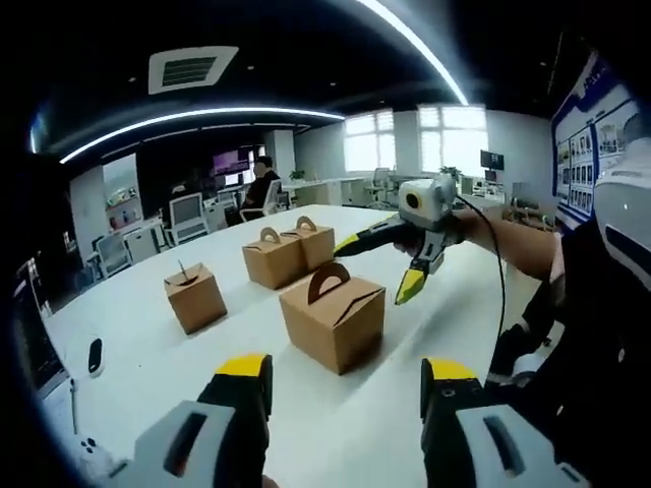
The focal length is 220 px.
> What's the depth to the spot at pixel <290, 159> in m?
5.623 metres
> What's the depth to the spot at pixel <360, 398> in m?
0.203 metres
> What's the depth to the spot at pixel <200, 113> in m?
2.473 metres
> What's the depth to the spot at pixel <313, 349> in m?
0.248 metres
> What's the depth to the spot at pixel <330, 417> in m?
0.182 metres
> What's the depth to the spot at pixel <329, 145> in m?
5.347 metres
> i need the depth for the spot at pixel <213, 342>
Report lengths in m.
0.285 metres
